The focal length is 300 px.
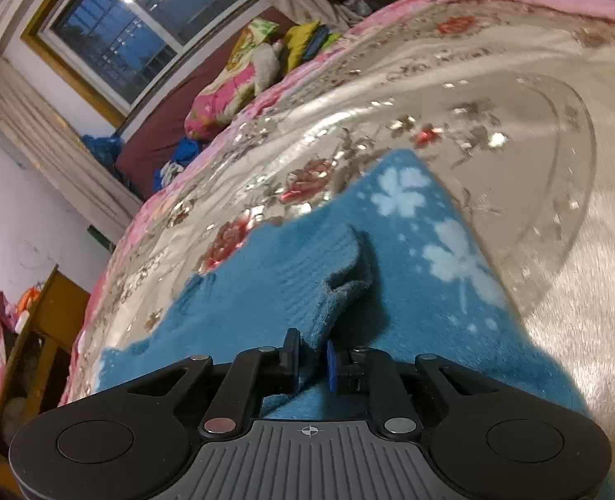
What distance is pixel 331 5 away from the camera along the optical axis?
1.414 meters

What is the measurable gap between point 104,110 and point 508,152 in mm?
2570

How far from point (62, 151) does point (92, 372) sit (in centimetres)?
207.4

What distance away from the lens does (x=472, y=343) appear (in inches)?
4.24

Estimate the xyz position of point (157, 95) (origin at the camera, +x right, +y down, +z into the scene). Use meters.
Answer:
(-1.073, -1.119, 1.820)

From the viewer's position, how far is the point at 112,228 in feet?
6.584

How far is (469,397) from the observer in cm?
6.0

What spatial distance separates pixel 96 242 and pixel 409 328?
2.645 meters

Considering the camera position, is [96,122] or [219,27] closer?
[219,27]

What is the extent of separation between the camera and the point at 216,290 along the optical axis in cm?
30.2

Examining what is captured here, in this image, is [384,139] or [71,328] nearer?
[384,139]

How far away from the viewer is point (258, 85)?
1.325 metres

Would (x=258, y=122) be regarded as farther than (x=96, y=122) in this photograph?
No

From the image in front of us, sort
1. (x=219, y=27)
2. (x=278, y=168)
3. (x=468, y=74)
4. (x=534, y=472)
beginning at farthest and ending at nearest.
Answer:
(x=219, y=27), (x=278, y=168), (x=468, y=74), (x=534, y=472)

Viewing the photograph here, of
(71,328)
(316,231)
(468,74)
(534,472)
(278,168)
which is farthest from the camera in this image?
(71,328)

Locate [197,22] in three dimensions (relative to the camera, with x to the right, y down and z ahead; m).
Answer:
(-0.799, -1.650, 1.676)

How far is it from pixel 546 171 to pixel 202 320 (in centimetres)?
28.6

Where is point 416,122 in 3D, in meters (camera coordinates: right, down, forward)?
(0.116, -0.138, 0.297)

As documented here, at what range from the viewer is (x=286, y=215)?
0.336 metres

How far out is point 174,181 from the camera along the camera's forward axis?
1098 mm

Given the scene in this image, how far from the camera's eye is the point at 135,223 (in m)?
1.174

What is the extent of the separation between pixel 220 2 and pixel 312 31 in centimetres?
94.6

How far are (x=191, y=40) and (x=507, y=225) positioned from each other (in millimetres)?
2328
